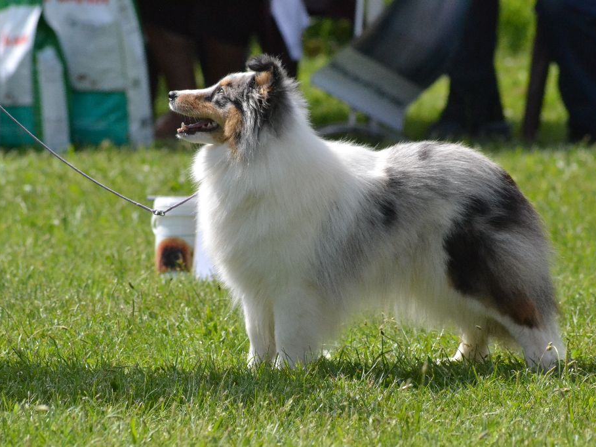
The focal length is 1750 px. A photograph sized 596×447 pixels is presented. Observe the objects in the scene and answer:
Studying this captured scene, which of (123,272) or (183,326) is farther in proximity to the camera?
(123,272)

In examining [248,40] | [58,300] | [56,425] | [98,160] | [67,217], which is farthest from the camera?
[248,40]

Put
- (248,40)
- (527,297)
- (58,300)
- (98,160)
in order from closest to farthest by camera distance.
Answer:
1. (527,297)
2. (58,300)
3. (98,160)
4. (248,40)

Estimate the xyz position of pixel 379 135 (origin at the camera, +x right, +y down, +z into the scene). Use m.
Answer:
(0.79, -0.85, 16.97)

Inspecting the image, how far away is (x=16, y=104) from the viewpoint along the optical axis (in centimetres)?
1506

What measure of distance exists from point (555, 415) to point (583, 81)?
9.72 metres

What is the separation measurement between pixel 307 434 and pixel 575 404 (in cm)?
103

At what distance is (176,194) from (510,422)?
7319mm

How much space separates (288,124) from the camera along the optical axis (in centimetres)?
664

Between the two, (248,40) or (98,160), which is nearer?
(98,160)

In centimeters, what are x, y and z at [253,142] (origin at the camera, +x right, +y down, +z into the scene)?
(-17, -30, 657)

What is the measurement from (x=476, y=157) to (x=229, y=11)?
932cm

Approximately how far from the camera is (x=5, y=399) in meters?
6.00

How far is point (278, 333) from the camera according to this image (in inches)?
271

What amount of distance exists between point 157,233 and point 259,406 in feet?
12.4

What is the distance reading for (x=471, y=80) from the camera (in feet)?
54.1

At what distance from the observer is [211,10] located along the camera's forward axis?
53.1ft

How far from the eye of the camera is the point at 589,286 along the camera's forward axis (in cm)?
929

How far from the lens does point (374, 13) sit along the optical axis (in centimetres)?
1645

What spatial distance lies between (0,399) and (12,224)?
5.71 meters

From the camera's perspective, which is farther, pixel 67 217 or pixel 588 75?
pixel 588 75

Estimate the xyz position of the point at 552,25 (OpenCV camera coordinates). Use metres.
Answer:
(2.20, -1.71, 15.18)

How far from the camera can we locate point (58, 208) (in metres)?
12.4
